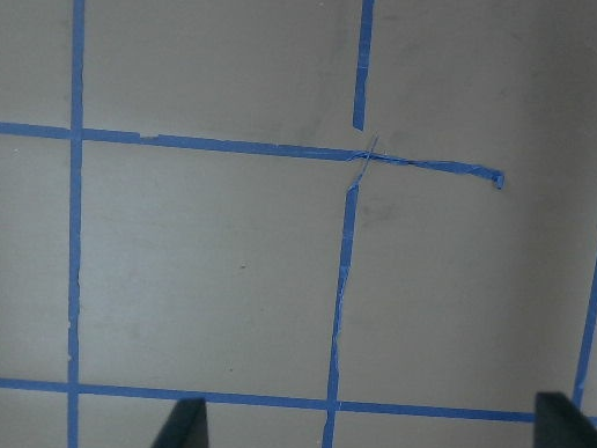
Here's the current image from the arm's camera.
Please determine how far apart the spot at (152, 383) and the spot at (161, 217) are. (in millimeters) 160
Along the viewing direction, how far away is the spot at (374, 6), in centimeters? 45.1
